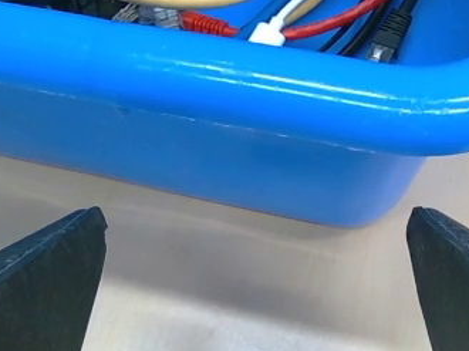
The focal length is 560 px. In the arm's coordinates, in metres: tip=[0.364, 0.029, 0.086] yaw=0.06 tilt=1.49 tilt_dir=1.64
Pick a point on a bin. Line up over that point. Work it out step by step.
Bin: at (292, 132)
Where the gripper would land: (256, 219)
Error right in the image ≈ 0.012 m
Error up in the image ≈ -0.003 m
Image right, in the arm's axes = (cos(yaw), sin(yaw)) = (cos(0.06), sin(0.06)) = (0.998, 0.060)
Image up, in the arm's axes = (-sin(yaw), cos(yaw)) = (-0.060, 0.998)
Move = error right × image right + error up × image up = 0.012 × (0.998, 0.060) + (-0.003) × (-0.060, 0.998) = (0.012, -0.002) m
Goal = tip + move = (0.364, 0.029) + (0.012, -0.002) = (0.376, 0.027) m
Distance to move = √(0.012² + (-0.002)²) = 0.012 m
Lined up before moving (within 0.02 m)? 0.012 < 0.02, so yes
